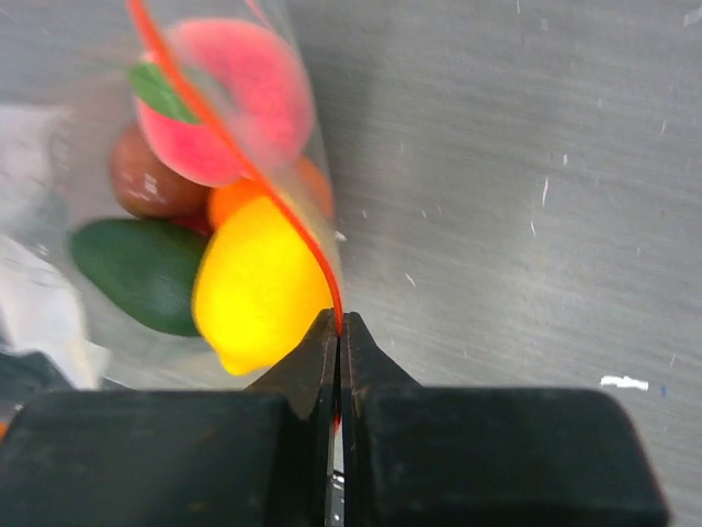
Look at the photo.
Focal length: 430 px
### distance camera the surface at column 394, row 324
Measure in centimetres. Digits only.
33.6

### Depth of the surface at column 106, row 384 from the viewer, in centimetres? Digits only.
39.8

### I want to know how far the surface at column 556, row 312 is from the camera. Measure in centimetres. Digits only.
31.1

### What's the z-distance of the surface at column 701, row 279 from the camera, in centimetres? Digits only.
29.0

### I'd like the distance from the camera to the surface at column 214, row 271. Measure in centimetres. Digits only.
19.1

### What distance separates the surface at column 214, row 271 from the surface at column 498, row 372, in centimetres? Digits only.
23.4

